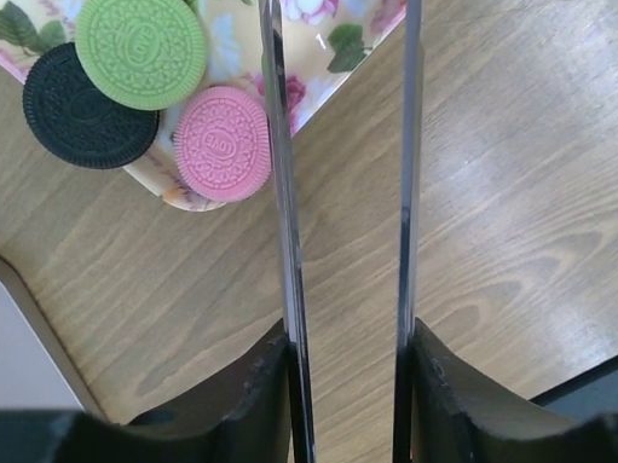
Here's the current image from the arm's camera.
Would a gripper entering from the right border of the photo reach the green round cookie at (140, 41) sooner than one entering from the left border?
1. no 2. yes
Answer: 1
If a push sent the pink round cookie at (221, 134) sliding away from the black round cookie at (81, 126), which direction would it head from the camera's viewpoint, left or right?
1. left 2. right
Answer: 2
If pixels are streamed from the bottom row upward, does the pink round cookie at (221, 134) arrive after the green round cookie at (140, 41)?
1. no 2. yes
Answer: 1
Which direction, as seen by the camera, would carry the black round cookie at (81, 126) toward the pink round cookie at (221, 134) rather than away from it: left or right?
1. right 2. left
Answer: 1
